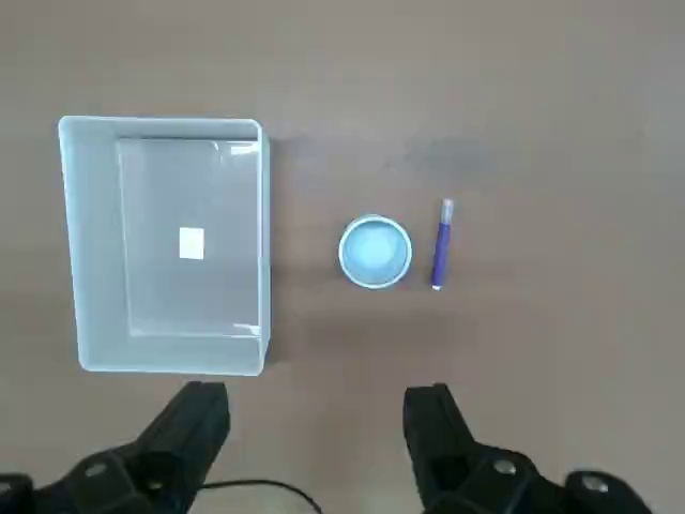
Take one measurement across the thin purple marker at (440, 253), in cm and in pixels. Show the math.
Actual size ≈ 13.3 cm
Edges: (437, 290), (447, 199)
Apparent size = √((447 − 437)² + (290 − 199)²) = 92 px
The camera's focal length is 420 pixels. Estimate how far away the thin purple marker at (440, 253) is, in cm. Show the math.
Distance from the camera = focal length × actual size / apparent size = 420 × 13.3 / 92 = 60.7 cm
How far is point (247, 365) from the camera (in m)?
0.56
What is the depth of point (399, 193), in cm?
59.7
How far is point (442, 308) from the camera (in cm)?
62.7
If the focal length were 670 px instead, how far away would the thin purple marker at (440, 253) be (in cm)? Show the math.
Distance from the camera = focal length × actual size / apparent size = 670 × 13.3 / 92 = 96.9 cm
